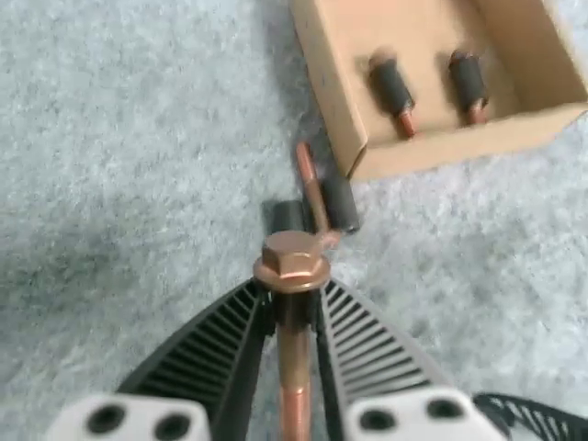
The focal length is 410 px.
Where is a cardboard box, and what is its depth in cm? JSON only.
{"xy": [537, 91], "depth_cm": 28.4}
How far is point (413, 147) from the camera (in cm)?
23.7
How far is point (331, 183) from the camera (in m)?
0.255
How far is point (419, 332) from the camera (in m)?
0.240
